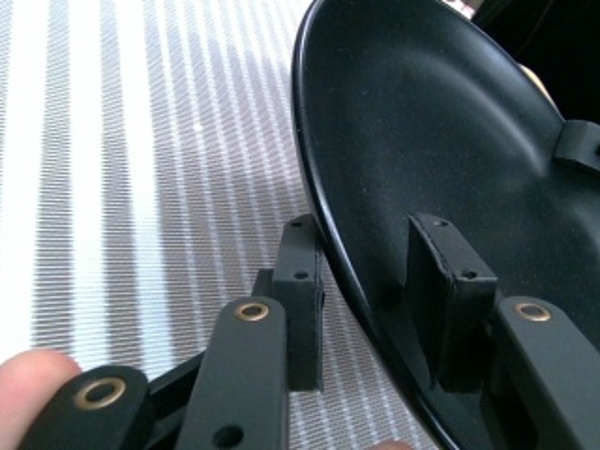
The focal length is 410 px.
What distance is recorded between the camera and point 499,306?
7.0 centimetres

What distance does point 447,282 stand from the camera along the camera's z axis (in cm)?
7.5

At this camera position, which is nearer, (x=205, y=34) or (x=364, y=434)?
(x=364, y=434)

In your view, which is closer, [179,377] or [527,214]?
[179,377]

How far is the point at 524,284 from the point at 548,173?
0.239 ft

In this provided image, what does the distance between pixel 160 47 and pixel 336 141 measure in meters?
0.16

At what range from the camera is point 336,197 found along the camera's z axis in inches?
4.20

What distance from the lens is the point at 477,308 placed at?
0.241 ft

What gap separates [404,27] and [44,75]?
0.17m

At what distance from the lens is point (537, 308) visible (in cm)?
6.9

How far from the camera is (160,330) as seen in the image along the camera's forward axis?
16.7 cm

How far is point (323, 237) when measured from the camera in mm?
92

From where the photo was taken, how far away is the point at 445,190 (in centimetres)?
17.8

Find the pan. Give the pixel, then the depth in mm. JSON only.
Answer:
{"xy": [456, 169], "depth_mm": 188}

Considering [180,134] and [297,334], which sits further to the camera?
[180,134]

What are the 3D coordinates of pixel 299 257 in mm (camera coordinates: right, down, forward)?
(0, 7, 87)

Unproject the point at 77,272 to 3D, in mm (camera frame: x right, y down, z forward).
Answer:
(-85, 18, 162)

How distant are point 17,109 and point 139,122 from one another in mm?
49
